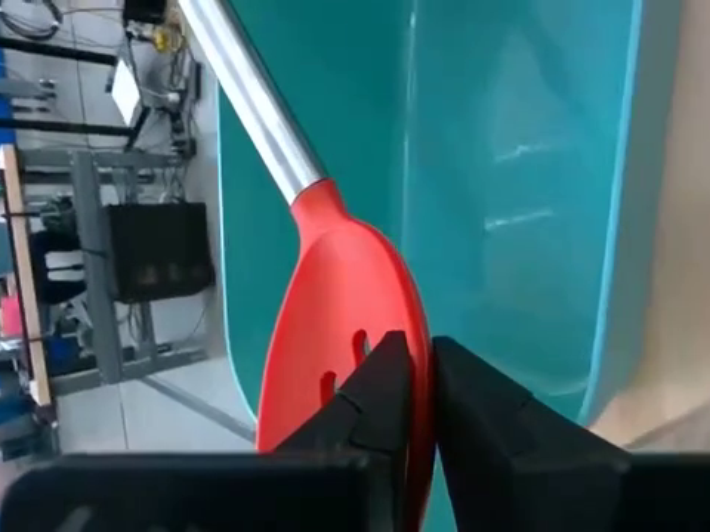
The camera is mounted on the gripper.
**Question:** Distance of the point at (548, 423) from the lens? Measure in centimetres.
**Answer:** 6.4 centimetres.

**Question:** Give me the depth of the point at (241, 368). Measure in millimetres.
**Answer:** 257 millimetres.

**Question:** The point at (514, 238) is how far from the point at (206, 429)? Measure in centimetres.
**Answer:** 304.8 centimetres.

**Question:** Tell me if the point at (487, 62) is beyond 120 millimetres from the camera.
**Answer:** Yes.

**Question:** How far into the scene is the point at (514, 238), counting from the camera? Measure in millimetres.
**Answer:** 259 millimetres.

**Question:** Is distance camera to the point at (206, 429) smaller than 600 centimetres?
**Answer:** Yes.

